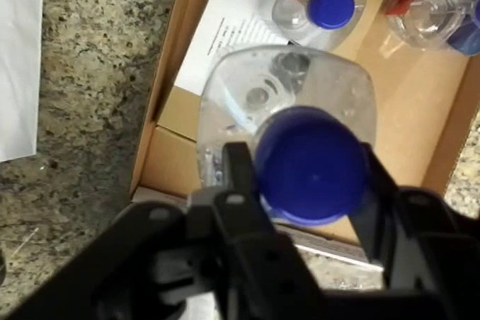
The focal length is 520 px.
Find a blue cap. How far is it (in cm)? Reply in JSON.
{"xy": [309, 153], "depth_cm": 14.8}
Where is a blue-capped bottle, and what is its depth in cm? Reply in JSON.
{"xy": [325, 118], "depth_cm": 15.6}
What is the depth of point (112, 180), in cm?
60.8
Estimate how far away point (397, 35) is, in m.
0.56
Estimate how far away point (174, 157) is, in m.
0.59
